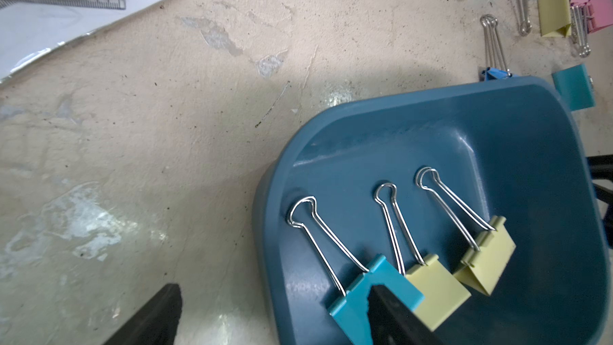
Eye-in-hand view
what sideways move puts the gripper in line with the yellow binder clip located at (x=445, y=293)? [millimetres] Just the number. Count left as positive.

-119

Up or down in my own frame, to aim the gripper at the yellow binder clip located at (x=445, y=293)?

down

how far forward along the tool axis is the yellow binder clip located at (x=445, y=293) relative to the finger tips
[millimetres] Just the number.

46

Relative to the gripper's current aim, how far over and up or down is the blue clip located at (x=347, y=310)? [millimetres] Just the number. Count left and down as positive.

(-42, 52)

